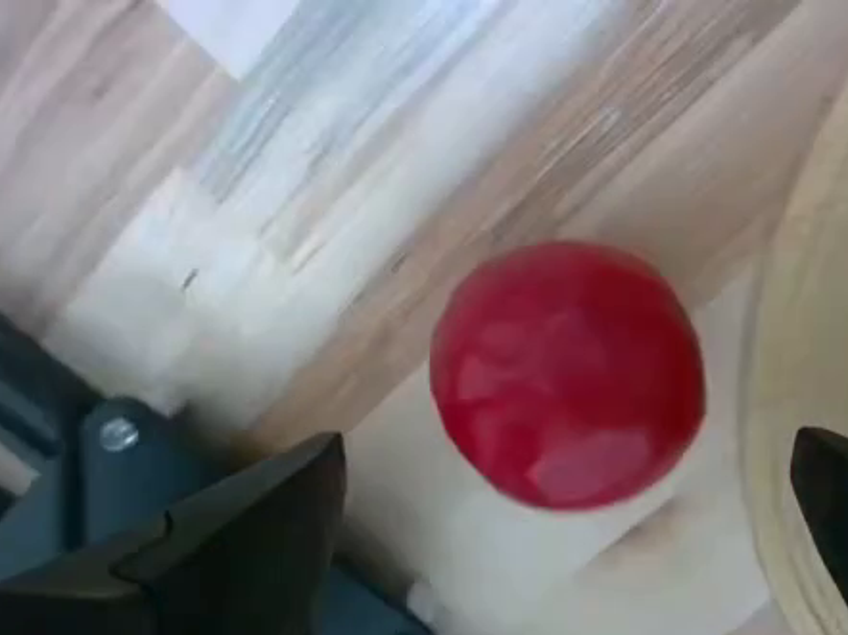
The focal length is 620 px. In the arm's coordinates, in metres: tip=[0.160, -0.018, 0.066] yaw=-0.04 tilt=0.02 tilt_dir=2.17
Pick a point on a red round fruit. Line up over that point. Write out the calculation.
Red round fruit: pixel (568, 375)
Spot straight below the gripper: (560, 396)
Error right in the picture ≈ 0.002 m
Error up in the picture ≈ 0.005 m
Picture right, in the arm's axes = (cos(yaw), sin(yaw)) = (cos(-0.04), sin(-0.04)) = (0.999, -0.040)
Picture up, in the arm's axes = (-sin(yaw), cos(yaw)) = (0.040, 0.999)
Move = error right × picture right + error up × picture up = 0.002 × (0.999, -0.040) + 0.005 × (0.040, 0.999) = (0.002, 0.005) m
New position = tip + move = (0.160, -0.018) + (0.002, 0.005) = (0.162, -0.013) m
Distance to move = √(0.002² + 0.005²) = 0.005 m
Lined up before moving (within 0.02 m)? 0.005 < 0.02, so yes
